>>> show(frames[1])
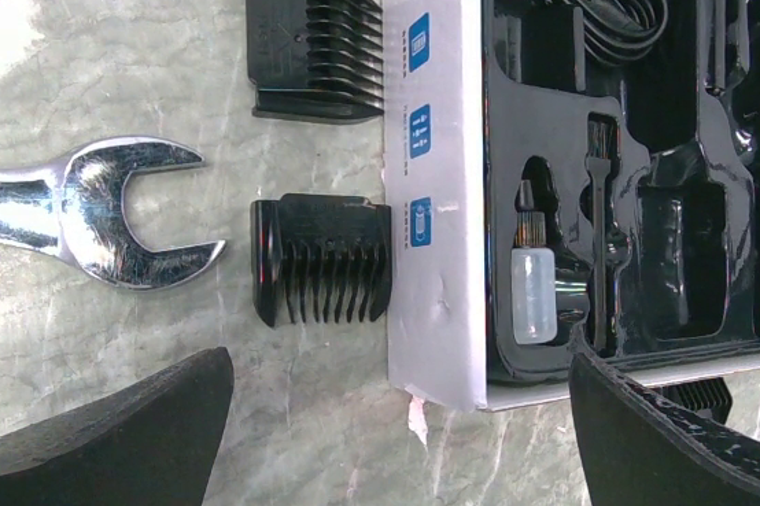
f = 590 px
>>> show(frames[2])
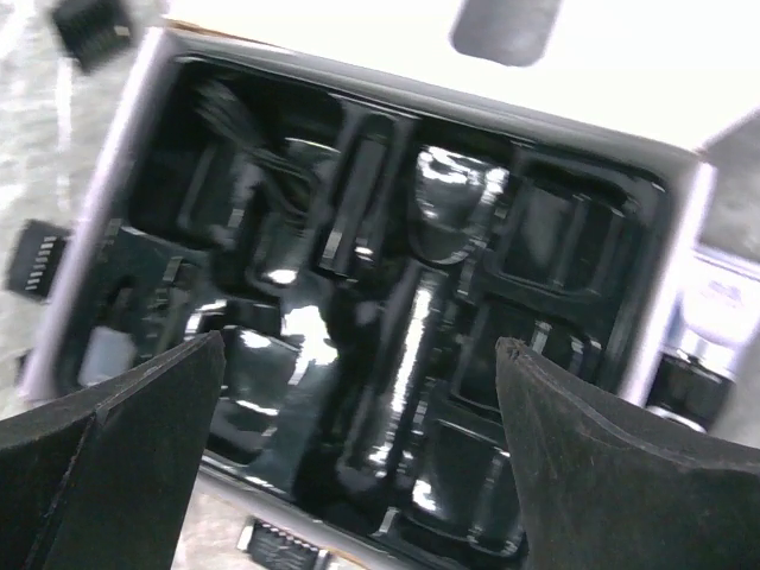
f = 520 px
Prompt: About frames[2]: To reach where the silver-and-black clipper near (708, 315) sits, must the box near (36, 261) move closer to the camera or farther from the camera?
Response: closer

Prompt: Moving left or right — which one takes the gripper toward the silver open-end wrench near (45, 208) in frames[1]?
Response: left

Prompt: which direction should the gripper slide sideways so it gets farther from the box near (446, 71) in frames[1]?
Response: left

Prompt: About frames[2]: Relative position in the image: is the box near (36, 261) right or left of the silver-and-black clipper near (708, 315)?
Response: left

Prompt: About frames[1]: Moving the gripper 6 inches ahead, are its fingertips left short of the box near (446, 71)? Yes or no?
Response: no

